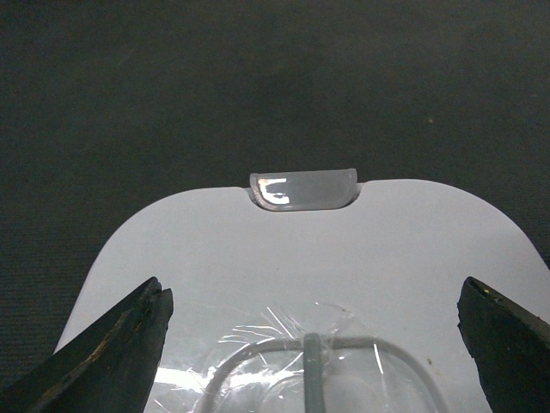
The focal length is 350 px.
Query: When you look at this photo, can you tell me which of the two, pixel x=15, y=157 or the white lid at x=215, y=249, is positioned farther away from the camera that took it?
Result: pixel x=15, y=157
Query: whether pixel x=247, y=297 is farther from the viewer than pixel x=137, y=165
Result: No.
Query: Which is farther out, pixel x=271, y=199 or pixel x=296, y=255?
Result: pixel x=271, y=199
